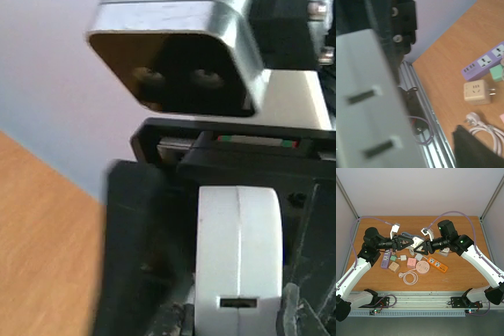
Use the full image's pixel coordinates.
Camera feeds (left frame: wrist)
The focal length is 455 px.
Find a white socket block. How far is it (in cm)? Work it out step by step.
Pixel: (236, 249)
Endpoints: (194, 315), (275, 317)
Apparent size = √((275 − 194)² + (317 − 315)²) = 81 px
Actual size ≈ 1.5 cm
Distance = focal length × actual size / apparent size = 455 × 1.5 / 81 = 8.4 cm
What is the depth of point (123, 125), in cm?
75.4
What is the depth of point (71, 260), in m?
0.612
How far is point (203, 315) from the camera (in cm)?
8.3
